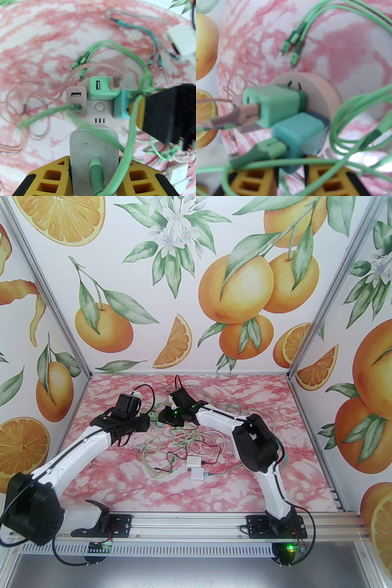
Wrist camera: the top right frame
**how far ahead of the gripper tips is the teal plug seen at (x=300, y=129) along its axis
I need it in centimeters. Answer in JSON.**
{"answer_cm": 0.8}

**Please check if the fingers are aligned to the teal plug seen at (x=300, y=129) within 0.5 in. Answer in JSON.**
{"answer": false}

